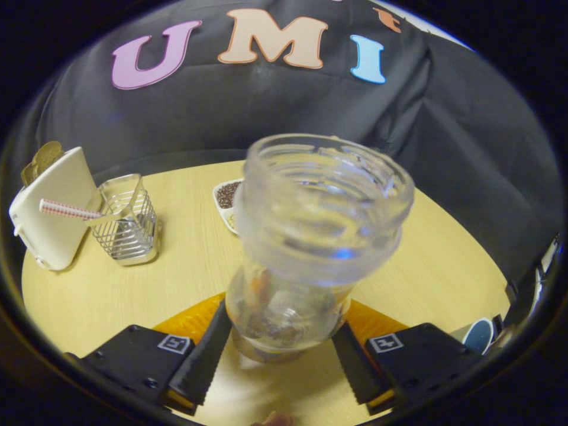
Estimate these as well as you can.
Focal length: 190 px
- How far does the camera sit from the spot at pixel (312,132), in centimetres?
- The spot at pixel (312,132) sits about 62.5cm away.
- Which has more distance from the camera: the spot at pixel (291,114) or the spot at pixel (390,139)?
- I'd go with the spot at pixel (390,139).
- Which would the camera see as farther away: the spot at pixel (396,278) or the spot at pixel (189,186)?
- the spot at pixel (189,186)
